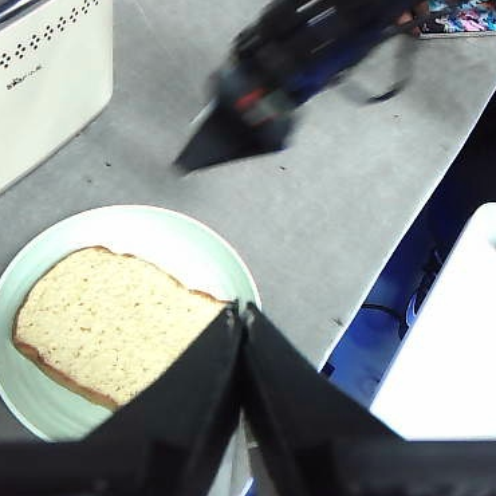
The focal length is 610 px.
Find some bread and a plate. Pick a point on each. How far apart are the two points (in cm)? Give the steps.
Bread: at (103, 322), depth ≈ 45.2 cm
Plate: at (169, 239), depth ≈ 51.2 cm
Gap in the image plane ≈ 7.1 cm
Depth gap = 51.2 - 45.2 = 6.0 cm
Straight-line distance = √(gap in the image plane² + depth gap²) = √(7.1² + 6.0²) = 9.3 cm
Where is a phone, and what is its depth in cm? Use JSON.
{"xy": [491, 14], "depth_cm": 79.1}
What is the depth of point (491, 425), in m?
0.471
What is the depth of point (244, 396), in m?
0.113
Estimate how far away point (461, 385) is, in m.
0.487
